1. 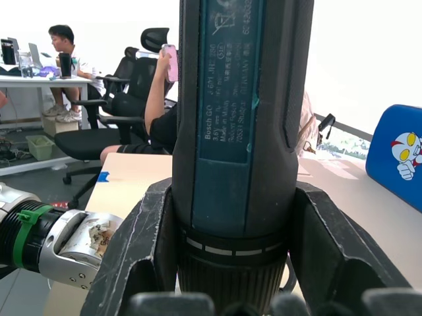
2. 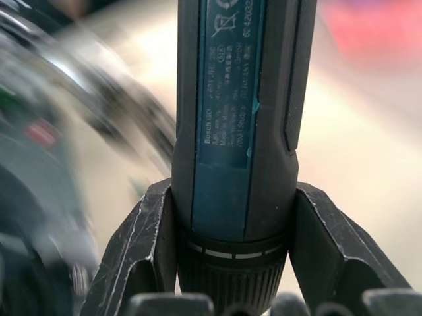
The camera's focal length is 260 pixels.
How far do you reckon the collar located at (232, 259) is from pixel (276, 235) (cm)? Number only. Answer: 1.4
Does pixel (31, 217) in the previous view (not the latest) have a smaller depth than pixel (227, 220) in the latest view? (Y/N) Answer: N
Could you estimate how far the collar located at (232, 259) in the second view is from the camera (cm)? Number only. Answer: 7.1
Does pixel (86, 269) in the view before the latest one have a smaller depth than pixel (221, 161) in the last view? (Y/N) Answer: N
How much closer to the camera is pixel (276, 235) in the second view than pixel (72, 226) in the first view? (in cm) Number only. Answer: 14.0
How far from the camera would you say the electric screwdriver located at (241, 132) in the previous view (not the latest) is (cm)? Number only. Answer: 6.1
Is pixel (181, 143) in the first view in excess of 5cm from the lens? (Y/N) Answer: Y
